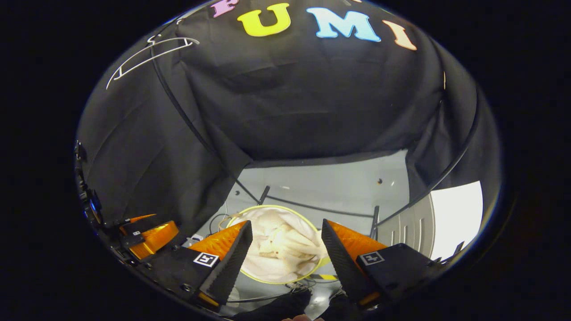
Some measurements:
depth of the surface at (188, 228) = 1.017 metres
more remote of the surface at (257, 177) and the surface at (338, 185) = the surface at (257, 177)
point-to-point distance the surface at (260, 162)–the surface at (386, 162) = 1.235 metres
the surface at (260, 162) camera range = 1.475 metres
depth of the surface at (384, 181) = 0.949 metres
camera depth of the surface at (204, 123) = 1.014 metres
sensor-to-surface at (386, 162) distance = 1.039 metres
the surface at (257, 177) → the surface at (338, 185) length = 0.798 metres
